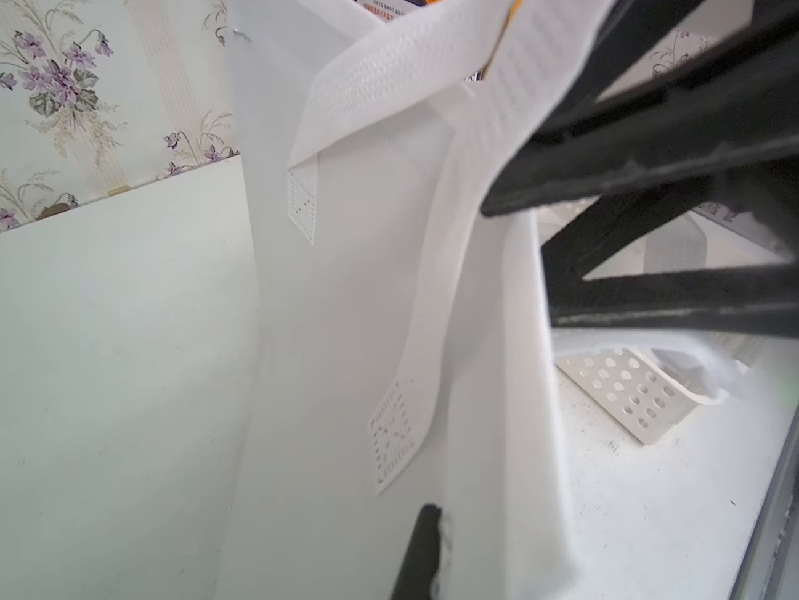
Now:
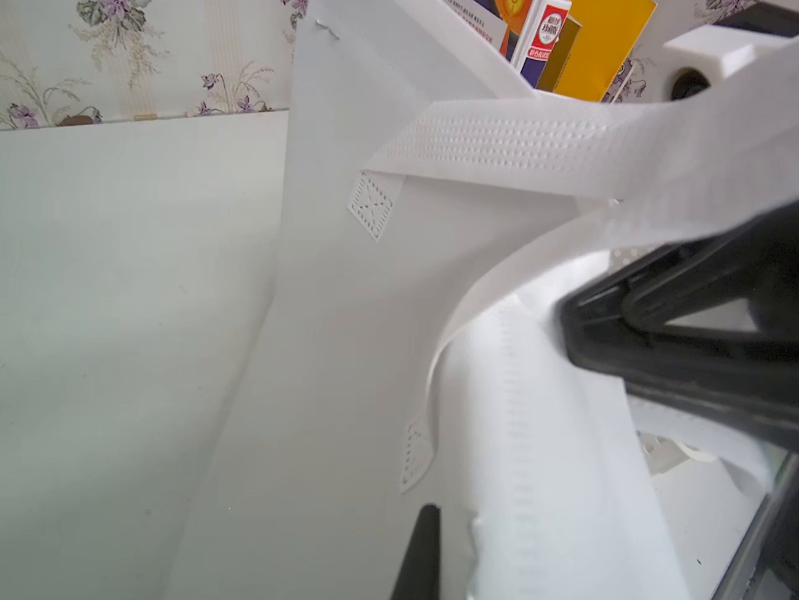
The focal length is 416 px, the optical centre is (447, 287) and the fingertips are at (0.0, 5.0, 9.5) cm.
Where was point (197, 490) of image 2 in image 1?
[224, 540]
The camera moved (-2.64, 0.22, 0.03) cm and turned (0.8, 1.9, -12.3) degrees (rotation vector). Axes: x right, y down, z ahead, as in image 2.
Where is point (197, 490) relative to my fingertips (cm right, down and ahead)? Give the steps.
Match in image 1: (224, 540)
Lens distortion: small, but non-square pixels can throw off triangulation
Depth by eye ~ 27.4 cm
Right of the camera ~ -16.5 cm
Down from the camera ~ 12.5 cm
From the fingertips = (right, down, depth) - fingertips = (-16.5, 12.5, 27.4) - (0.0, 5.0, 9.5) = (-16.5, 7.5, 17.9) cm
Would closing now pinch that exact spot? no
